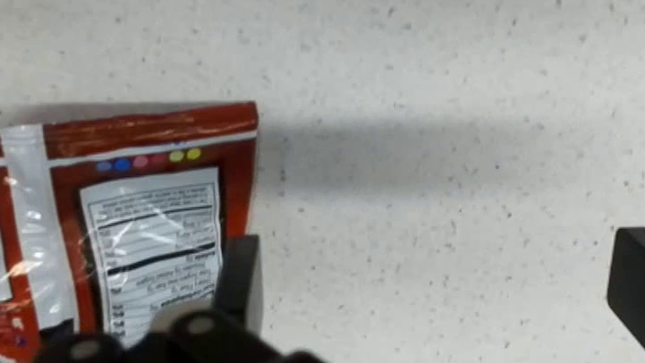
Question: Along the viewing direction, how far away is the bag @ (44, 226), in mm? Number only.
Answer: 219

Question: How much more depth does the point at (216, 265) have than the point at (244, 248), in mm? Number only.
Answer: 109

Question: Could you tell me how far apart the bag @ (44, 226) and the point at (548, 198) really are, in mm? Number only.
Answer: 192

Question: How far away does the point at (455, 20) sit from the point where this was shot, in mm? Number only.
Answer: 231

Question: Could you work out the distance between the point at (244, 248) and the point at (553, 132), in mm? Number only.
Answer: 153

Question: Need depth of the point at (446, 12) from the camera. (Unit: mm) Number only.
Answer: 230

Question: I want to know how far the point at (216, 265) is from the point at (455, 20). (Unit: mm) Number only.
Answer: 128

